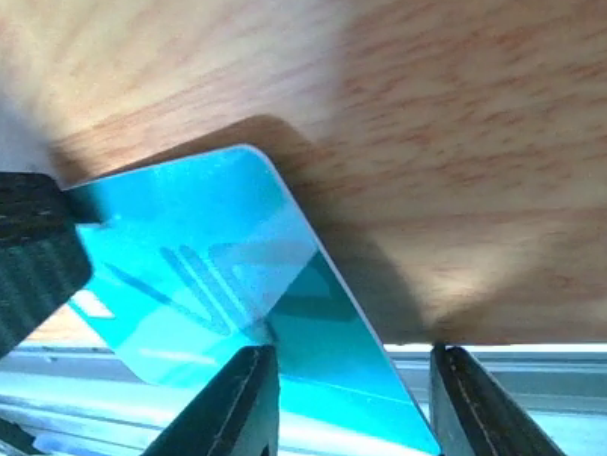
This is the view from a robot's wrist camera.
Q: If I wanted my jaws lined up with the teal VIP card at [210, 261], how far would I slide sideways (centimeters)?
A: left: 2.1
